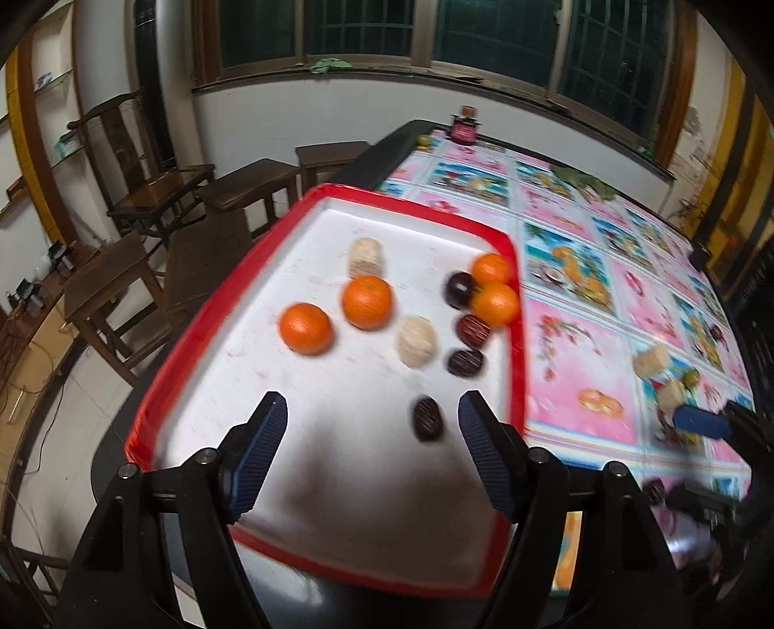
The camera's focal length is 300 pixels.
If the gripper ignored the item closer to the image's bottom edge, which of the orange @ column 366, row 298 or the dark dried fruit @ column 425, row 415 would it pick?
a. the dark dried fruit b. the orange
b

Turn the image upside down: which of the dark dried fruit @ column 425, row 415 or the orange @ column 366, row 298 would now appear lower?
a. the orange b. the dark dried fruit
a

